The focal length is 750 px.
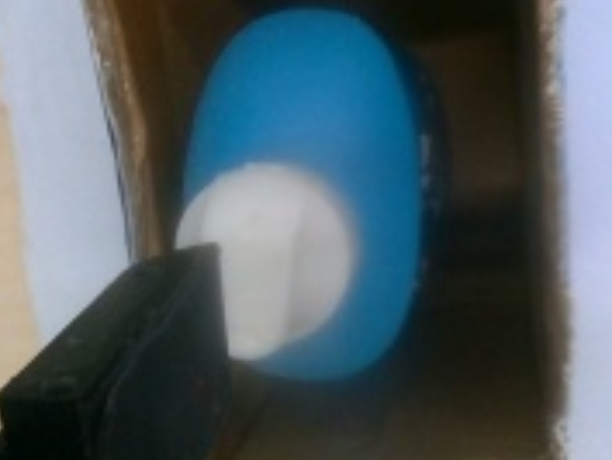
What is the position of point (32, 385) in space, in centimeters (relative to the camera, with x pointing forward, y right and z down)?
(7.0, -2.4, 1.4)

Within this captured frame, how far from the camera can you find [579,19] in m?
0.300

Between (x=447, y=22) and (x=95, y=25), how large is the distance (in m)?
0.184

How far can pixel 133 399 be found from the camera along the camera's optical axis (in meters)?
0.074

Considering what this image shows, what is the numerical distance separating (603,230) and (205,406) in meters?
0.264

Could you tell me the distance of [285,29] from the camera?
0.586ft

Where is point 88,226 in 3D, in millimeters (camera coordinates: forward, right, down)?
(375, -102, -1)

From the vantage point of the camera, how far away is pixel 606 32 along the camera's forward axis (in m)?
0.298

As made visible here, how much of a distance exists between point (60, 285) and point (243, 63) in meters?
0.243

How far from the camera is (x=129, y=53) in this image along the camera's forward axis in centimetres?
17.7

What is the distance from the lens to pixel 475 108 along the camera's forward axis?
1.058 ft

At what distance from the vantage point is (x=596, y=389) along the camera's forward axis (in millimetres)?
334

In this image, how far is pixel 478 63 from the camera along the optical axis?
317 millimetres

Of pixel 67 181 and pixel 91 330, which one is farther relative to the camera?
pixel 67 181

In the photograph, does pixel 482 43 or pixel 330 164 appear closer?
pixel 330 164

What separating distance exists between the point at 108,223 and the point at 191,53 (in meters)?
0.176

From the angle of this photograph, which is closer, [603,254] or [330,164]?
[330,164]

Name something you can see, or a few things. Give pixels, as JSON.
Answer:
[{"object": "boxed bottle", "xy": [309, 198]}]
